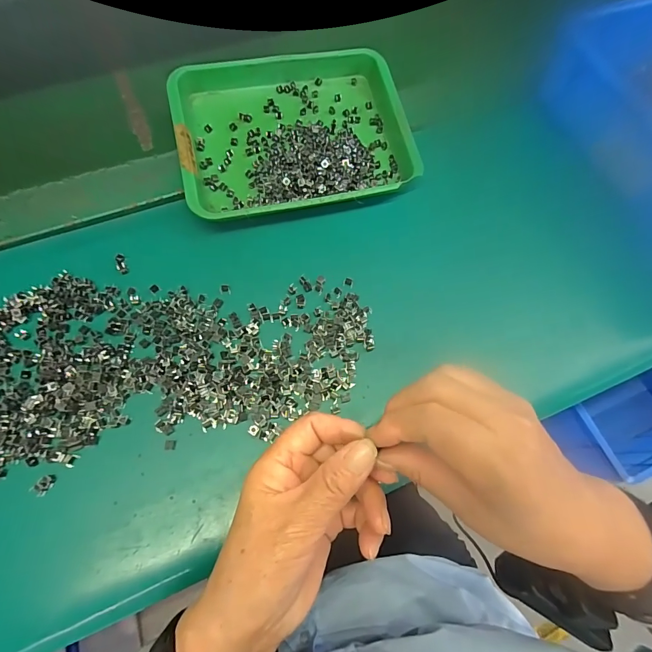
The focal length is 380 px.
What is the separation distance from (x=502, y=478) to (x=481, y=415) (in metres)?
0.029

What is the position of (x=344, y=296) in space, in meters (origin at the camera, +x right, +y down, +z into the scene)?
(0.016, -0.025, 0.323)

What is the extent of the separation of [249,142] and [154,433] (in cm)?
27.5

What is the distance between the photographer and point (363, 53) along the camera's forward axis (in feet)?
1.287

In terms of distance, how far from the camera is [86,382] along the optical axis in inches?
11.04

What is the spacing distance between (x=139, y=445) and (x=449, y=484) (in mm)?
210

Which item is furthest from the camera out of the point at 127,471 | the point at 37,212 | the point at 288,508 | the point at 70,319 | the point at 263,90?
the point at 263,90

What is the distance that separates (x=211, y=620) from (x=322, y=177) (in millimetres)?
333

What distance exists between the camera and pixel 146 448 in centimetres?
27.1

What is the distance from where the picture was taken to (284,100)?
1.265ft

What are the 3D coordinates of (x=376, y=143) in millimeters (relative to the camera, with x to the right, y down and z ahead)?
(51, -182, 382)

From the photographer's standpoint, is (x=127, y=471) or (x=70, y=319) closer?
(x=127, y=471)

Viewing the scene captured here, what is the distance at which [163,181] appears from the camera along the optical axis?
39.5 cm

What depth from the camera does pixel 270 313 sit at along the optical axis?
0.314 meters

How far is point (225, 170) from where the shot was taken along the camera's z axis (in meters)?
0.360

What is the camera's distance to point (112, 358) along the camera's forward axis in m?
0.291

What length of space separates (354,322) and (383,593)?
0.252m

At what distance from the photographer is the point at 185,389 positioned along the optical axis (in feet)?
0.934

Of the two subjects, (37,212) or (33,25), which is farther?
(33,25)

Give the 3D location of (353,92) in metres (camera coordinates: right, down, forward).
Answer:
(0.029, -0.245, 0.401)

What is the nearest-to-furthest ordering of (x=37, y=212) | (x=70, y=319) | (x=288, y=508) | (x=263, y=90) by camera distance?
(x=288, y=508) < (x=70, y=319) < (x=37, y=212) < (x=263, y=90)

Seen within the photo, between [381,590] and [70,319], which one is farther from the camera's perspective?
[381,590]

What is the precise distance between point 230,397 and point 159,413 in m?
0.053
